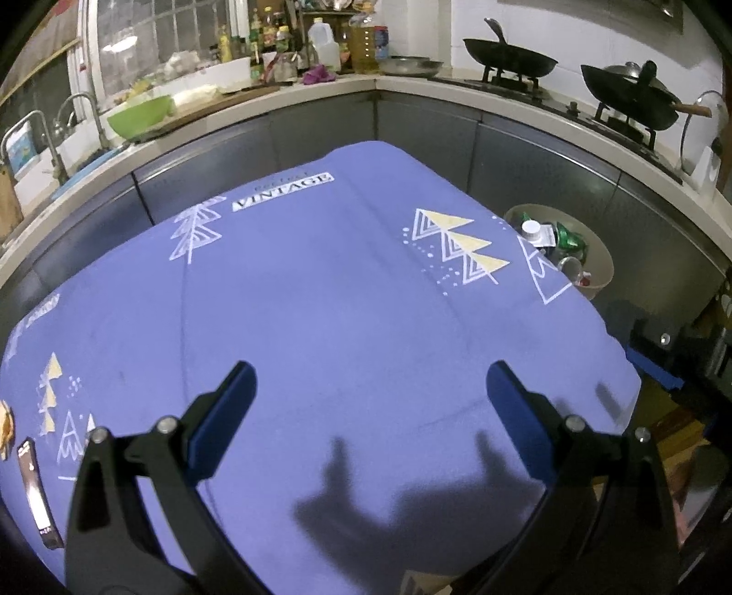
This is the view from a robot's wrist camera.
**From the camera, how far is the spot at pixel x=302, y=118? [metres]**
about 0.664 m

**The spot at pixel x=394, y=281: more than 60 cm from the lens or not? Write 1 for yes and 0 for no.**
0

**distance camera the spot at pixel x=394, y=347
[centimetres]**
about 23.7 cm

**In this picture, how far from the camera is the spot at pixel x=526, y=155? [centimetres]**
about 53.9 cm

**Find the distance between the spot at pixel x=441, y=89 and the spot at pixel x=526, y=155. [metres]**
about 0.281 m

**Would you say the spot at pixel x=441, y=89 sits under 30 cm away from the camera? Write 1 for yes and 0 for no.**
0

